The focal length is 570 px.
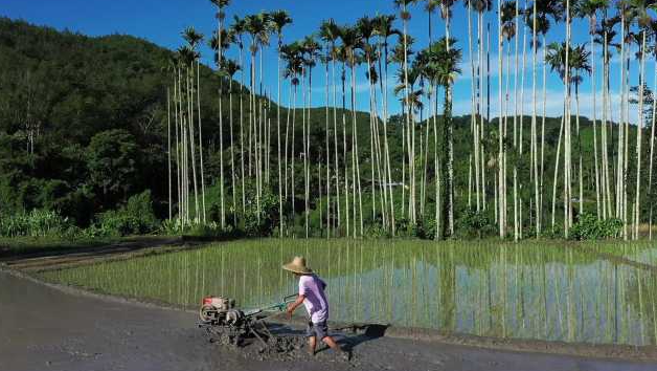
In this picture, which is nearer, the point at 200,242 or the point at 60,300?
the point at 60,300

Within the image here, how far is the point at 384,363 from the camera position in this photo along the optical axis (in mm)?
6773

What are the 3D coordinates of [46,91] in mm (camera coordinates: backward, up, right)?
(-54023, 8934, -26898)

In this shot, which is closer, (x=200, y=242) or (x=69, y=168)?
(x=200, y=242)

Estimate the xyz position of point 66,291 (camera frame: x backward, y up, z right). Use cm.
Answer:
(-1276, -239, -590)

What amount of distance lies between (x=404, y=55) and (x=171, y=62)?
14497 millimetres

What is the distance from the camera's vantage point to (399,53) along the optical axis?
29030 millimetres

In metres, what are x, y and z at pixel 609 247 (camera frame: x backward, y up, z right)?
(-18.02, -1.95, 8.78)

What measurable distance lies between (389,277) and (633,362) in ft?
22.6

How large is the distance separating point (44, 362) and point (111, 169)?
127 ft

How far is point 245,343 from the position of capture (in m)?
7.52

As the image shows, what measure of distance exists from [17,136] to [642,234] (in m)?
41.7

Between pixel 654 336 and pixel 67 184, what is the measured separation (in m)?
38.5

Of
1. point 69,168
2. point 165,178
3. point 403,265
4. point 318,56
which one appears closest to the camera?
point 403,265

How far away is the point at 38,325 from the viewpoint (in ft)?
30.5

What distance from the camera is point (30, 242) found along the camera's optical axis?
2439 centimetres

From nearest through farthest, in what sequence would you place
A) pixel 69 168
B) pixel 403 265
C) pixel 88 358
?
pixel 88 358 → pixel 403 265 → pixel 69 168

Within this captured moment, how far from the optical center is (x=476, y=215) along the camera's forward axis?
25.0 m

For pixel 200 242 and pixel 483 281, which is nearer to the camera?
pixel 483 281

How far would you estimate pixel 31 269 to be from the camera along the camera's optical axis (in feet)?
53.1

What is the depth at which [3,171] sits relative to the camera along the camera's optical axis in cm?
3835

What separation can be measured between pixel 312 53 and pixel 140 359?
1080 inches

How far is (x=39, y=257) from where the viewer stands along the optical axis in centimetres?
1949
